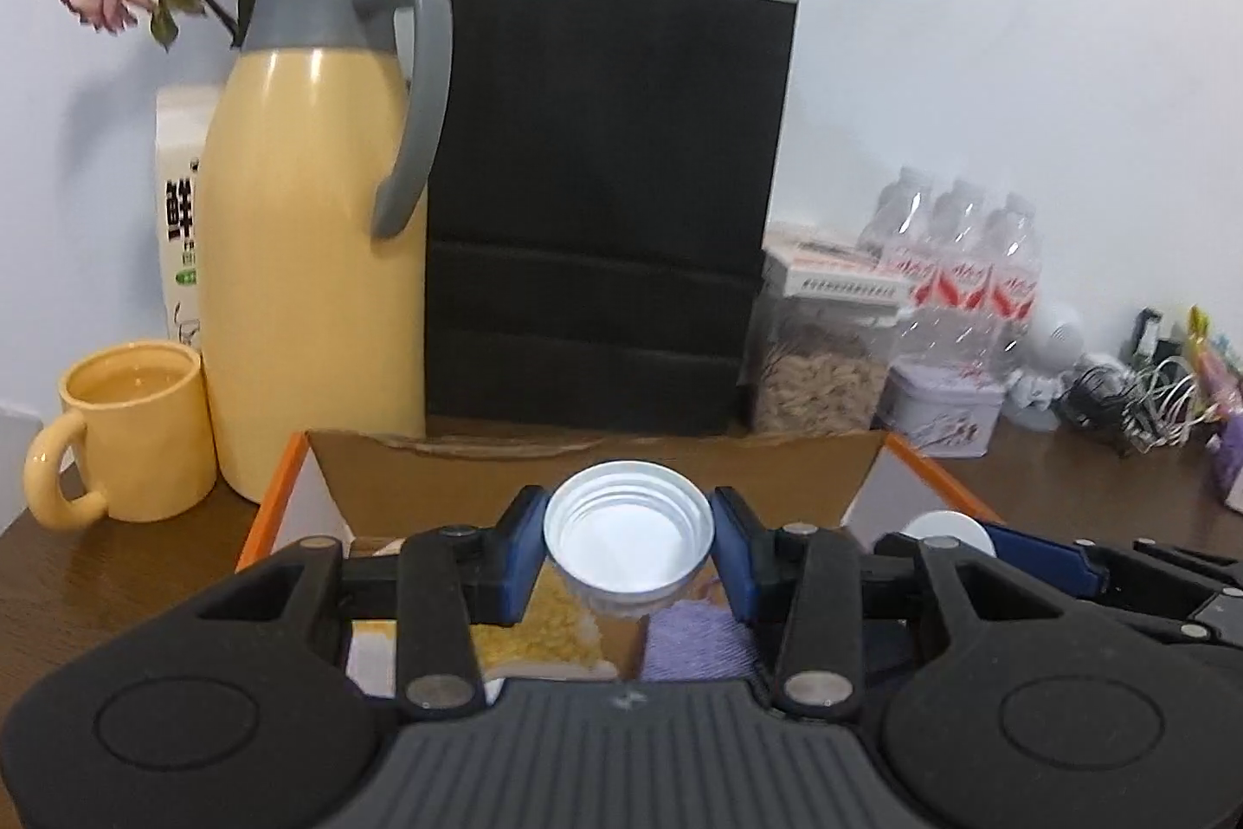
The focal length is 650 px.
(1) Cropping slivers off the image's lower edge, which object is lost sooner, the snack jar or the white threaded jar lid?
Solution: the white threaded jar lid
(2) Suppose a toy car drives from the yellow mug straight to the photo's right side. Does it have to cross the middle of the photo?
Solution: yes
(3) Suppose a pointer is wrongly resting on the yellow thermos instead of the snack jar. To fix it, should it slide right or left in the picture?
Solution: right
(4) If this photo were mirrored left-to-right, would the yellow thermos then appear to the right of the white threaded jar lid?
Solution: yes
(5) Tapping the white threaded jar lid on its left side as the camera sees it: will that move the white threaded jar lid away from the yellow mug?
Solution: yes
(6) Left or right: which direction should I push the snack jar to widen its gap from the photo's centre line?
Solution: right
